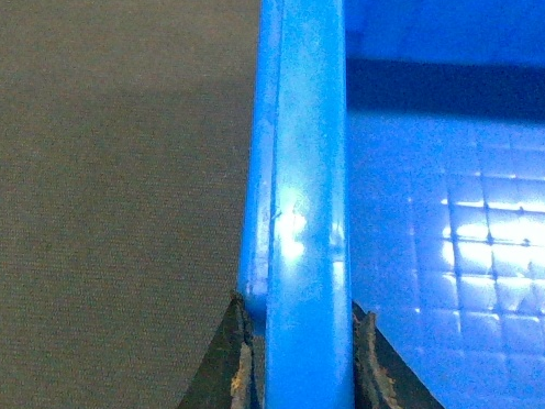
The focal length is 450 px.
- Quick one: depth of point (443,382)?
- 22.1 centimetres
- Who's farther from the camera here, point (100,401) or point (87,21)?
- point (87,21)
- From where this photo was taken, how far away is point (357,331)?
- 8.1 centimetres
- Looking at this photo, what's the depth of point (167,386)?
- 21.8 centimetres
